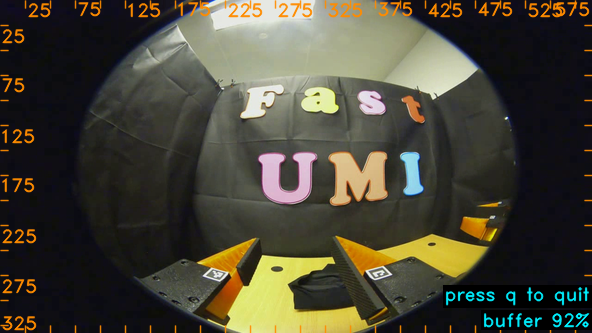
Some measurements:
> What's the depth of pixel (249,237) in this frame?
66.0 centimetres.
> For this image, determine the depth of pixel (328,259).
57.3 centimetres.
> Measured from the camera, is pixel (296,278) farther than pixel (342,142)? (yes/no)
No.
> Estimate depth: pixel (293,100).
85.5 centimetres.
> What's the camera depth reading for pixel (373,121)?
73.9 centimetres.
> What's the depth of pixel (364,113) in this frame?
75.9 centimetres.
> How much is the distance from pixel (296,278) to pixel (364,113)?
101.4 centimetres.
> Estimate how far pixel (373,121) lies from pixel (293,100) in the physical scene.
51.5 centimetres.
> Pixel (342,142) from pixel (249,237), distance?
74.8 centimetres.
